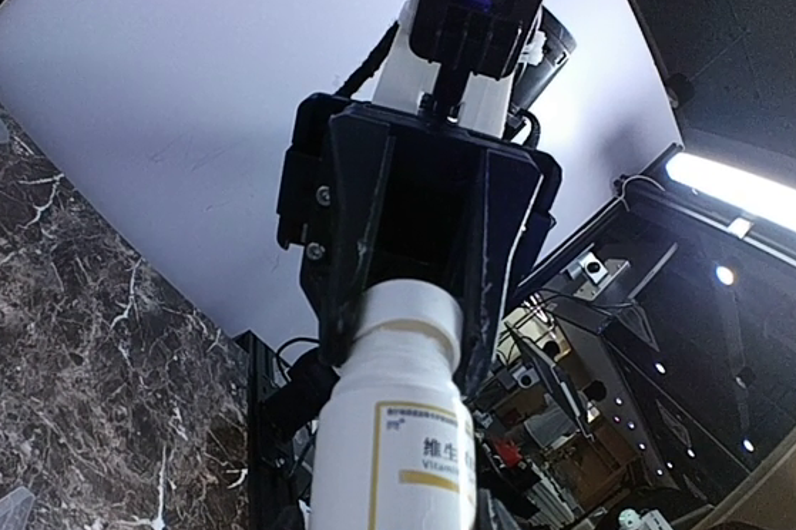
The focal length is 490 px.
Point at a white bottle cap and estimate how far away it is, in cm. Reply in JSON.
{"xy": [395, 299], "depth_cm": 11.3}
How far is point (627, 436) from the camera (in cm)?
499.7
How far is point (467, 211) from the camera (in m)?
0.152
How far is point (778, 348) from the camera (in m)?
3.058
